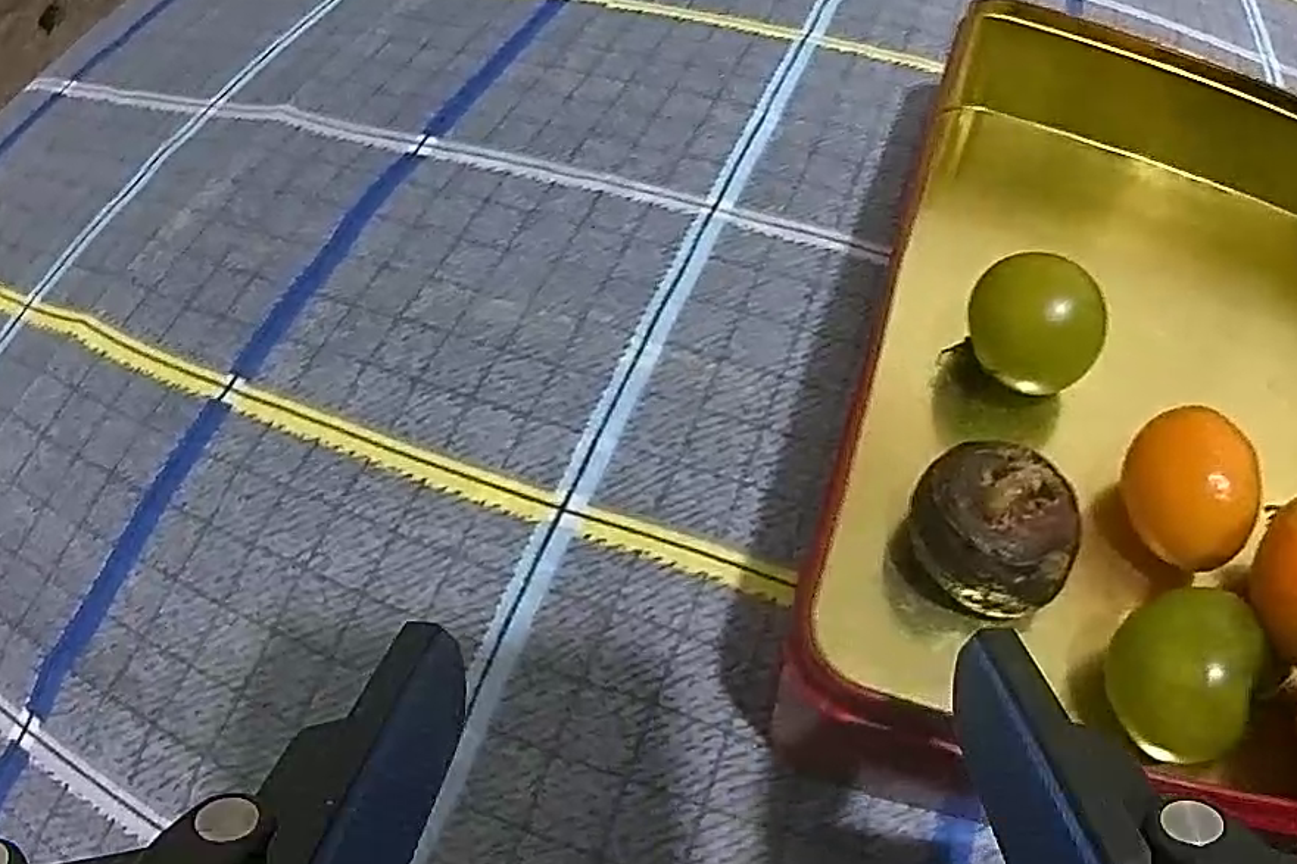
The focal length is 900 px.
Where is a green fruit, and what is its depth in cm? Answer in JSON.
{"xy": [1040, 317], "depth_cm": 20.6}
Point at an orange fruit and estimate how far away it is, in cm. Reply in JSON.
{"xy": [1187, 483], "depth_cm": 18.1}
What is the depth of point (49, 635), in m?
0.179
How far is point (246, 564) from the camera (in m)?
0.195
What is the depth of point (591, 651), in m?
0.187
